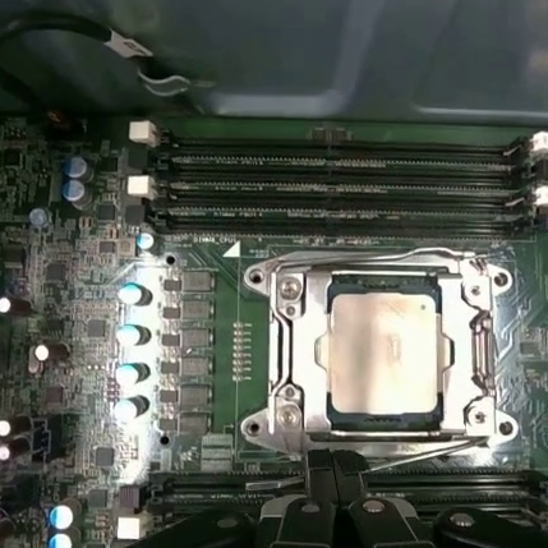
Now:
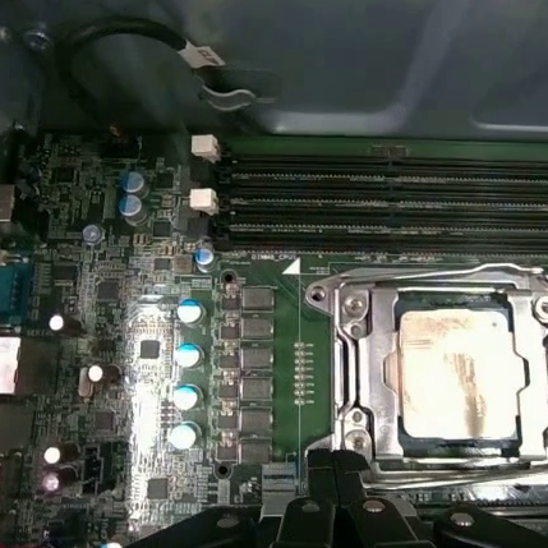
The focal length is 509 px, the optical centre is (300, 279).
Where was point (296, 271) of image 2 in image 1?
[237, 254]
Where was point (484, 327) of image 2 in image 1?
[413, 310]
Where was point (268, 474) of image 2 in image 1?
[207, 444]
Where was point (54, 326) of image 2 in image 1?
[2, 308]
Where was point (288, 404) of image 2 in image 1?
[226, 380]
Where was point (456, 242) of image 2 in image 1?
[393, 225]
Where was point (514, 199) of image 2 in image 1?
[451, 184]
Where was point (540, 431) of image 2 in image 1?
[462, 407]
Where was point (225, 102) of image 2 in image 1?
[162, 88]
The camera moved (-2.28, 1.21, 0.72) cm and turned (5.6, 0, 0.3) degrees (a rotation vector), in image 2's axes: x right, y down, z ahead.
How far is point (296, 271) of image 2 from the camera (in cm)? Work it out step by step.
Match in image 1: (237, 254)
Lens distortion: small
Corrected for the turn = (237, 254) rotated by (-5.6, 0, -0.3) degrees = (237, 304)
Shift in x = 237 − 296 = -59 px
Pixels from centre = 237 − 300 = -63 px
Depth = (focal length × move right − pixels from centre × move ahead) / shift = (509 × (-2.28) − (-63) × 0.72) / (-59) = (-1160.52 − (-45.36)) / (-59) = -1115.16 / (-59) = 18.9 cm
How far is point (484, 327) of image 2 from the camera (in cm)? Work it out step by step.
Match in image 1: (413, 310)
Lens distortion: small
Corrected for the turn = (413, 310) rotated by (-5.6, 0, -0.3) degrees = (415, 360)
Shift in x = 415 − 484 = -69 px
Pixels from centre = 415 − 300 = 115 px
Depth = (focal length × move right − pixels from centre × move ahead) / shift = (509 × (-2.28) − 115 × 0.72) / (-69) = (-1160.52 − 82.8) / (-69) = -1243.32 / (-69) = 18.0 cm
